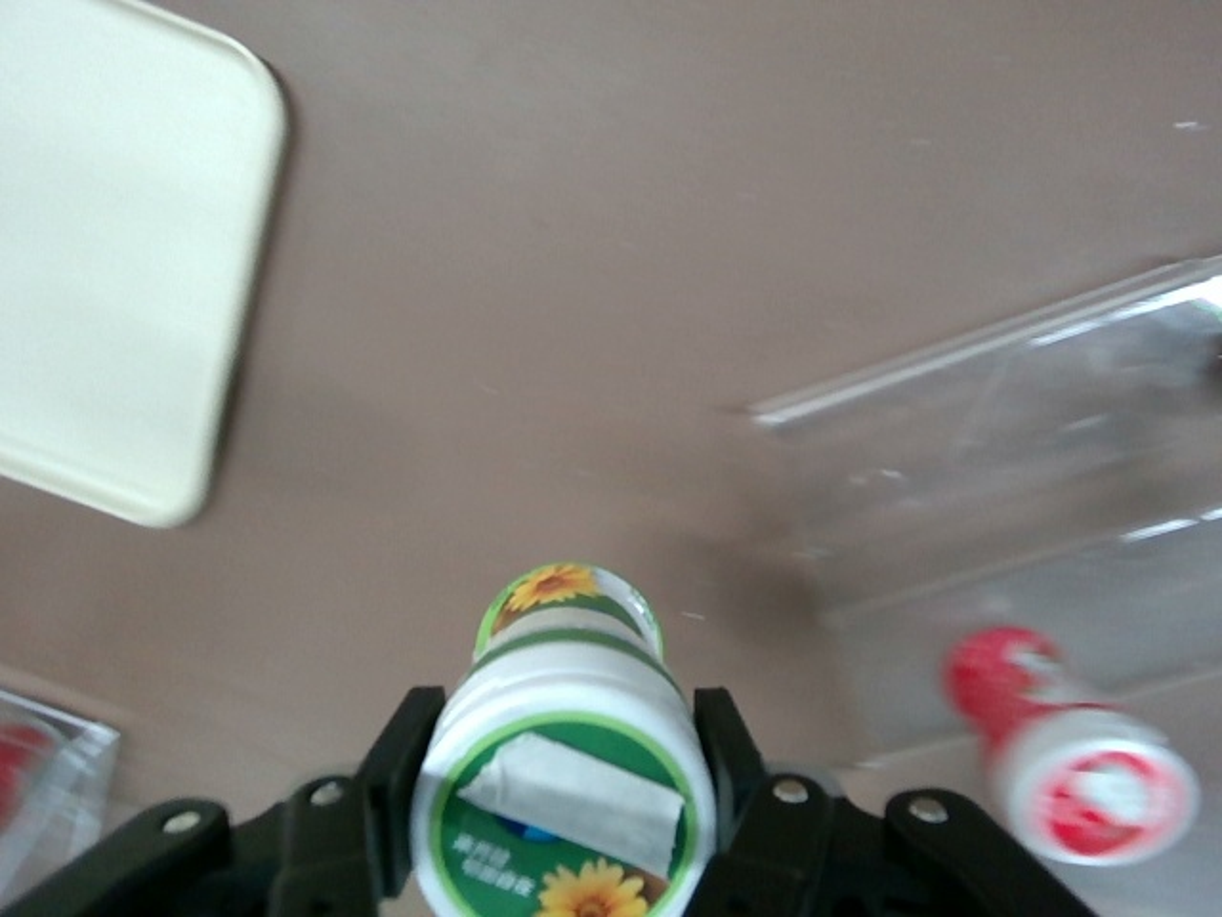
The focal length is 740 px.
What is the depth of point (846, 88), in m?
0.351
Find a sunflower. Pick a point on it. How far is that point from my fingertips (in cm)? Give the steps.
Where the fingertips would meet: at (573, 712), depth ≈ 15.5 cm
Sunflower: at (600, 883), depth ≈ 12.7 cm
Ahead = object depth - fingertip depth = 12.7 - 15.5 = -2.8 cm
Right of the fingertips ≈ 0.6 cm
Down from the fingertips ≈ 2.0 cm
Distance = √(ahead² + right² + down²) = √((-2.8)² + 0.6² + 2.0²) = 3.5 cm
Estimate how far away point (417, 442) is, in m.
0.411
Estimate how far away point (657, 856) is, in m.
0.126
